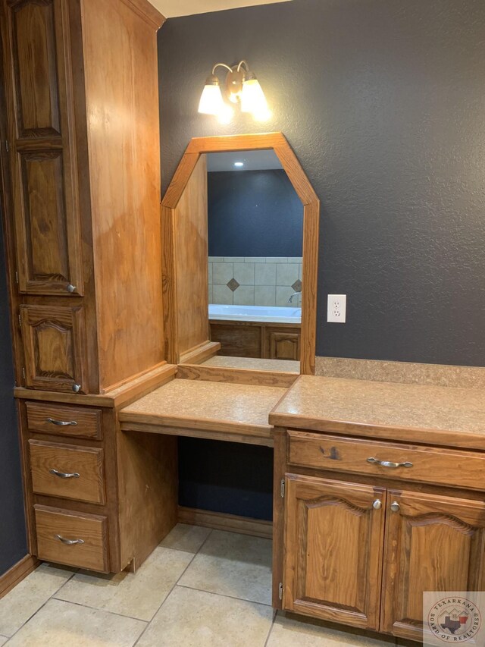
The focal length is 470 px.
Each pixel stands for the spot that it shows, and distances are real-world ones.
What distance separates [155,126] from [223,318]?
912 millimetres

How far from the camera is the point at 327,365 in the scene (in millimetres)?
2041

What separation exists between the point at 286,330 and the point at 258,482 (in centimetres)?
76

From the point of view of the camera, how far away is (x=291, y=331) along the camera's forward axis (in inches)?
82.1

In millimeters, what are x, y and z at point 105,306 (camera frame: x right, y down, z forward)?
(-521, -66, 1771)

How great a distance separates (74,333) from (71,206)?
1.53 ft

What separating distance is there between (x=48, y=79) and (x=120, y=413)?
123cm

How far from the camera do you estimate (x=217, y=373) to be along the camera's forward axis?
2.16 m

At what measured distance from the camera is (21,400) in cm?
188

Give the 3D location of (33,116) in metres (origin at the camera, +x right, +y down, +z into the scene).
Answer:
(-0.75, -0.74, 1.67)

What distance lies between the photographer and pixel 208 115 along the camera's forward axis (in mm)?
2035

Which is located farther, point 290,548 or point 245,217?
point 245,217

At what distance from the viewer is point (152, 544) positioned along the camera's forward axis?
2.13 m

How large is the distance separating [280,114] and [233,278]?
28.4 inches

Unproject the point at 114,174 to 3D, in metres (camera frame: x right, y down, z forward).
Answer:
(-0.49, -0.58, 1.79)

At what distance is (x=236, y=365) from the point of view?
2154 millimetres

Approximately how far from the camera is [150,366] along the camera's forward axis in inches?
82.6

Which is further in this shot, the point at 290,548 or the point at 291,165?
the point at 291,165

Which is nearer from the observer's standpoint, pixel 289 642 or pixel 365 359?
pixel 289 642

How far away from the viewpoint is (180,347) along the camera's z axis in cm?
222

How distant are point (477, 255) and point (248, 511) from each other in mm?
1553
